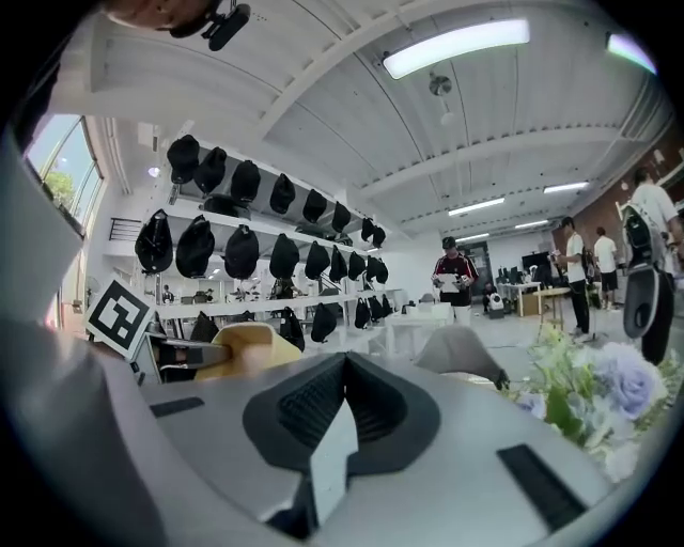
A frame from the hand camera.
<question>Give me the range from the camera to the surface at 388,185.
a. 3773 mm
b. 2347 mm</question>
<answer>b</answer>
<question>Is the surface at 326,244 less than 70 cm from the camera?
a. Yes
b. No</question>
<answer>b</answer>
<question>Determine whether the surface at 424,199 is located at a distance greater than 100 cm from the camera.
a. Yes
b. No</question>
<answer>a</answer>
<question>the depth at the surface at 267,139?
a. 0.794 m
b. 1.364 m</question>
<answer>b</answer>
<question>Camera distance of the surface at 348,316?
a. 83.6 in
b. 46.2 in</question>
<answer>a</answer>
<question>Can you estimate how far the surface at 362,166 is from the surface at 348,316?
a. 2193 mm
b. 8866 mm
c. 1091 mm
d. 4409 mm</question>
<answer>a</answer>
